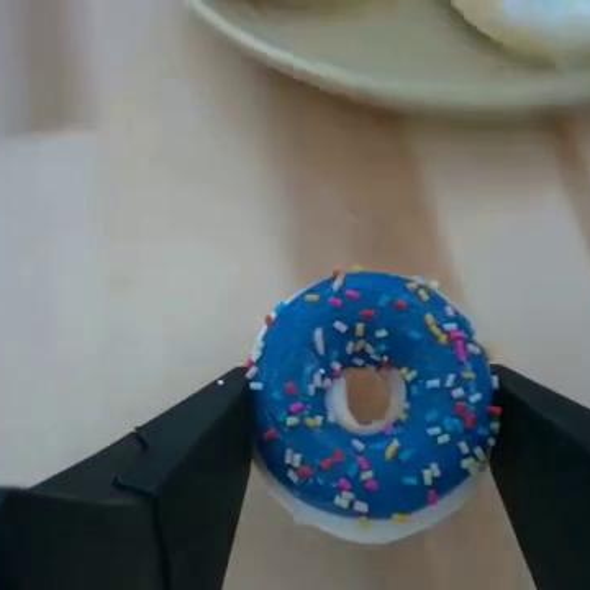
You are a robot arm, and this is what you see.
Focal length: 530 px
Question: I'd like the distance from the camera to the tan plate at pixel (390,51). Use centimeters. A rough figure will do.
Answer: Approximately 14 cm.

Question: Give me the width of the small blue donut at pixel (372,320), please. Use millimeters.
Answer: Approximately 42 mm.

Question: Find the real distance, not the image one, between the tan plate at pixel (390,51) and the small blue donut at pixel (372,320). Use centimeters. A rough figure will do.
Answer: Approximately 8 cm.

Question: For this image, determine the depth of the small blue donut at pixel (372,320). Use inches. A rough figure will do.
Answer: Approximately 4 in.

